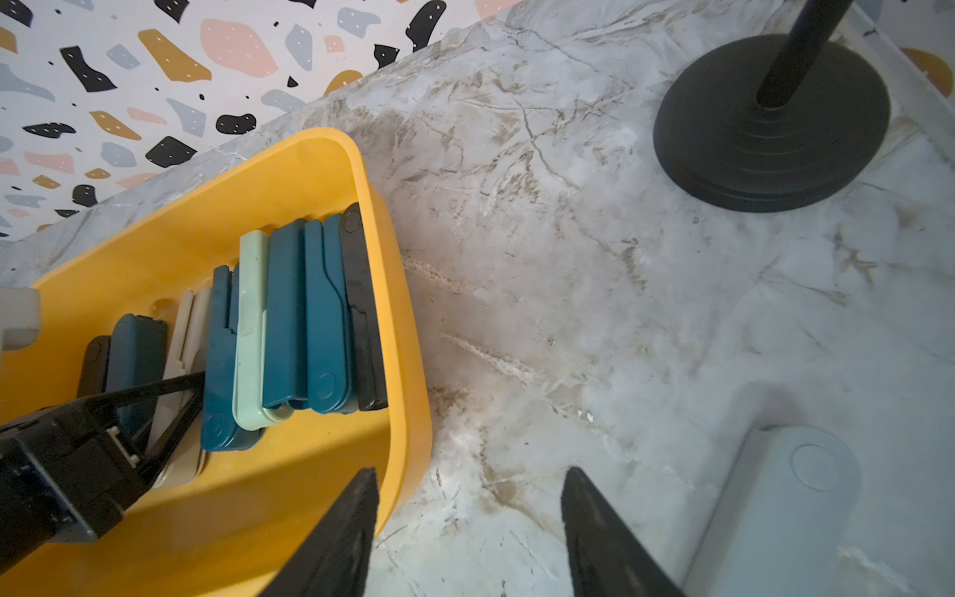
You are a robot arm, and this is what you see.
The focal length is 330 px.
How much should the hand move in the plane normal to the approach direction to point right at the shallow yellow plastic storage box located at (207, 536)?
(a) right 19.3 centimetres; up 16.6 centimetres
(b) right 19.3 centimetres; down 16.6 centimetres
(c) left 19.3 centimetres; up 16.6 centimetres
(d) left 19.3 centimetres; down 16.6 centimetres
(d) left 19.3 centimetres; down 16.6 centimetres
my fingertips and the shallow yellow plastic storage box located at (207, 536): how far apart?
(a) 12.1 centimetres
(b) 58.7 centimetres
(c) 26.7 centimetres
(c) 26.7 centimetres
